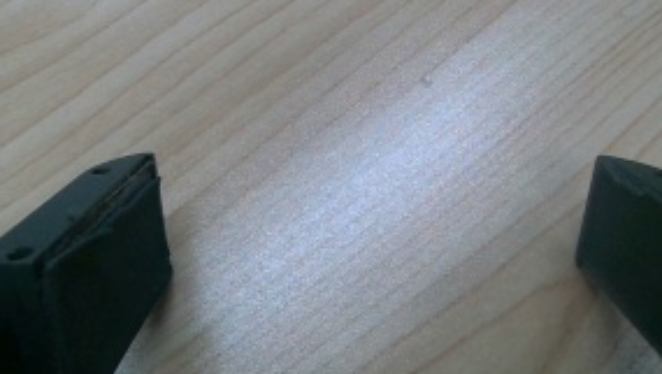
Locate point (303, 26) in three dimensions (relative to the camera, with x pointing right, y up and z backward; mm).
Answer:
(-7, 40, -127)

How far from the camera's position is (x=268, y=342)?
0.311 ft

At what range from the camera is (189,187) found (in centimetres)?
10.8

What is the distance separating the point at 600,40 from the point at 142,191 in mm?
114

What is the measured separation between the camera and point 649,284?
77 millimetres

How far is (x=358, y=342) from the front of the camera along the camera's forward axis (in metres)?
0.095

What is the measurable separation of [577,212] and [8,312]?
0.102 meters

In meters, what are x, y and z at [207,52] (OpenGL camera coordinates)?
(-0.030, 0.033, -0.123)

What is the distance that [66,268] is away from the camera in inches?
2.52

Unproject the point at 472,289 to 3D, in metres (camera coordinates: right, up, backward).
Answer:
(0.028, -0.020, -0.099)

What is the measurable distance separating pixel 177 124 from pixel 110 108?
0.017 metres

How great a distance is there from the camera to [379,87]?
0.391 feet

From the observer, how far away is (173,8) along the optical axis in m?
0.129

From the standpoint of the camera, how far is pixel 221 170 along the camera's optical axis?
110 millimetres

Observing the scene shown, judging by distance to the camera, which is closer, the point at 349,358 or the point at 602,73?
the point at 349,358

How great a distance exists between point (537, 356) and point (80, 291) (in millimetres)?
79

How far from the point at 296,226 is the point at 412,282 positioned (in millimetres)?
26

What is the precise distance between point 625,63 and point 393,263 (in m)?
0.078

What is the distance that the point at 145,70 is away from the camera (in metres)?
0.121

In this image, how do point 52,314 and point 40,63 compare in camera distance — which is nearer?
point 52,314

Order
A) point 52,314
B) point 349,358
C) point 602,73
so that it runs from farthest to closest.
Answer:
point 602,73 > point 349,358 > point 52,314

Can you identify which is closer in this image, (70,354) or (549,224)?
(70,354)

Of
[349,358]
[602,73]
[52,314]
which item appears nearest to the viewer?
[52,314]
